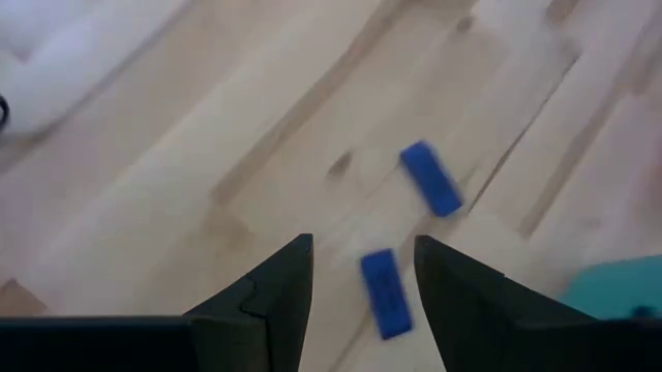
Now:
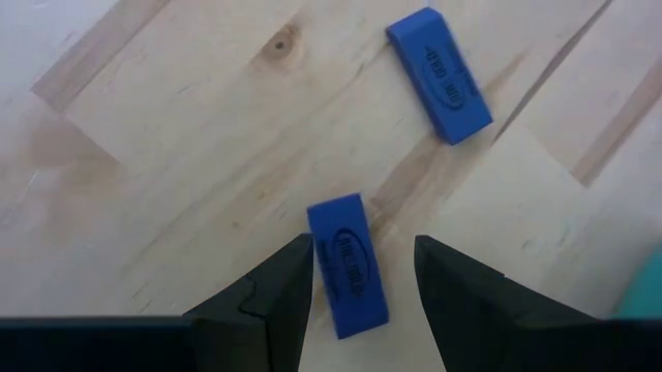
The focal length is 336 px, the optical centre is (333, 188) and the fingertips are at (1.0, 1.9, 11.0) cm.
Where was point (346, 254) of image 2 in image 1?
[385, 286]
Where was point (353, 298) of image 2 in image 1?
[390, 313]
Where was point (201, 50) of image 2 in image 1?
[299, 169]
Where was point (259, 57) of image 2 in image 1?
[329, 173]
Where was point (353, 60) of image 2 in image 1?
[382, 171]
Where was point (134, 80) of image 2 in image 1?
[264, 187]
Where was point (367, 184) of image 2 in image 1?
[394, 243]
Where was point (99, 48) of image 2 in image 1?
[245, 171]
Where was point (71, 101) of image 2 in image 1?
[231, 200]
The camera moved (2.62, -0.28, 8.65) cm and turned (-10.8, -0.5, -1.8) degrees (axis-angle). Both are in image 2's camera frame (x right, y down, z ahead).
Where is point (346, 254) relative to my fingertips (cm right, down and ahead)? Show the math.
In image 1: (385, 286)
Lens distortion: small
With the camera's turn undone = (385, 286) rotated by (10.8, 0.5, 1.8) degrees = (384, 222)
Disparity in x = 384 - 346 = 38 px
Pixels from centre = 384 - 333 = 51 px
Depth = (focal length × move right - pixels from centre × move ahead) / disparity = (336 × 2.62 - 51 × 8.65) / 38 = (880.32 - 441.15) / 38 = 439.17 / 38 = 11.6 cm
Right of the camera = (x - centre x) × depth / focal length = (346 - 333) × 11.6 / 336 = 0.4 cm
Down from the camera = (y - centre y) × depth / focal length = (254 - 188) × 11.6 / 336 = 2.3 cm
Offset = (right, down, depth) - fingertips = (0.4, 2.3, 11.6) - (1.0, 1.9, 11.0) = (-0.6, 0.4, 0.6) cm
Between the fingers? yes
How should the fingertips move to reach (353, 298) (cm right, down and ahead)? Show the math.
In image 1: (390, 313)
Lens distortion: small
With the camera's turn undone = (390, 313) rotated by (10.8, 0.5, 1.8) degrees = (387, 247)
Disparity in y = 247 - 298 = -51 px
Pixels from centre = 247 - 188 = 59 px
Depth = (focal length × move down - pixels from centre × move ahead) / disparity = (336 × (-0.28) - 59 × 8.65) / (-51) = (-94.08 - 510.35) / (-51) = -604.43 / (-51) = 11.9 cm
Right of the camera = (x - centre x) × depth / focal length = (353 - 333) × 11.9 / 336 = 0.7 cm
Down from the camera = (y - centre y) × depth / focal length = (298 - 188) × 11.9 / 336 = 3.9 cm
Offset = (right, down, depth) - fingertips = (0.7, 3.9, 11.9) - (1.0, 1.9, 11.0) = (-0.3, 2.0, 0.9) cm
Between the fingers? no
